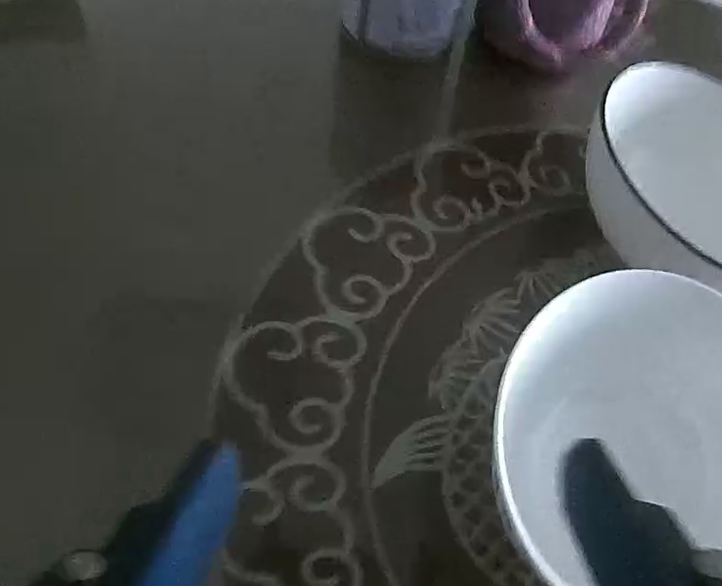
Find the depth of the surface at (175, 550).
About 8.3 cm from the camera.

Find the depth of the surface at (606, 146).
About 18.9 cm from the camera.

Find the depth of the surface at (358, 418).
About 19.9 cm from the camera.

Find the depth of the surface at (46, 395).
About 19.2 cm from the camera.

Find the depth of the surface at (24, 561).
About 16.3 cm from the camera.

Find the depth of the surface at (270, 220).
About 23.4 cm from the camera.

